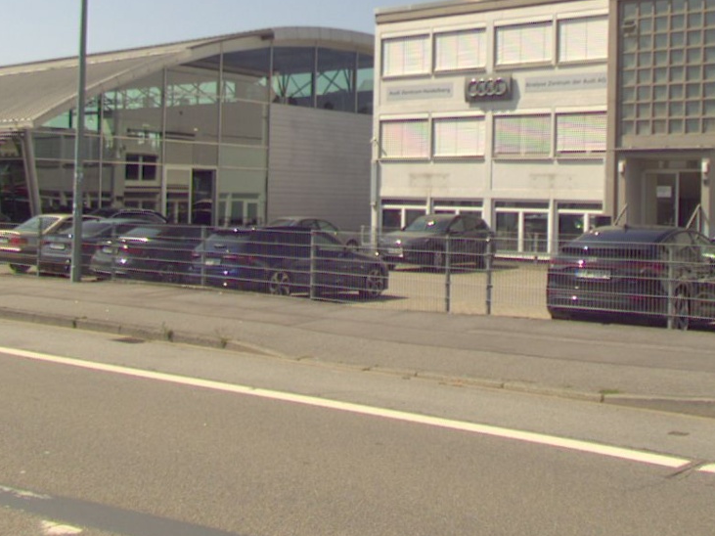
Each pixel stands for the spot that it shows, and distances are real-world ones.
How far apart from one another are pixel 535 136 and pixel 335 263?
63.8 ft

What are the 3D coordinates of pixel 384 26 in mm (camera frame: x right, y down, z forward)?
(1057, -8891, 36369)

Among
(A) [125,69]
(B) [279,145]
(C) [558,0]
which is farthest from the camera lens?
(B) [279,145]

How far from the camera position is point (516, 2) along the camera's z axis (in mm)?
32708

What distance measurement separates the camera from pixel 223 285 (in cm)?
1741

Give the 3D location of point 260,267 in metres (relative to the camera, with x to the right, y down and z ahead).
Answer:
(-1.53, -0.02, 15.62)

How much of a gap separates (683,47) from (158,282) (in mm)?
18275

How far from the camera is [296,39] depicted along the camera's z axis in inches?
1711

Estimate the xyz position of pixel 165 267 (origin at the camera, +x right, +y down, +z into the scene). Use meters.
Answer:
(-3.35, -0.02, 17.10)

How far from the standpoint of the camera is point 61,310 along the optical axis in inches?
587

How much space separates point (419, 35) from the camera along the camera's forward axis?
35323mm

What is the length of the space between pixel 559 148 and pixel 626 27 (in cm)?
444

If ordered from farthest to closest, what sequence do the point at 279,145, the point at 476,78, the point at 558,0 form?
the point at 279,145
the point at 476,78
the point at 558,0

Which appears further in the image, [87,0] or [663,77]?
[663,77]

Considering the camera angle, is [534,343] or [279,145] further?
[279,145]

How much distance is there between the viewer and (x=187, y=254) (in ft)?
55.0

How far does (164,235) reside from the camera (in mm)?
17070

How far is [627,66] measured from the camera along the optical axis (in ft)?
98.2

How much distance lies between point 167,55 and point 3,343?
29.1 m

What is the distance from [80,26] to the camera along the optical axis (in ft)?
59.1

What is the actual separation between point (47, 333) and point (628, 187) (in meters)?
18.7

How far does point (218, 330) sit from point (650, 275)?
18.8 feet
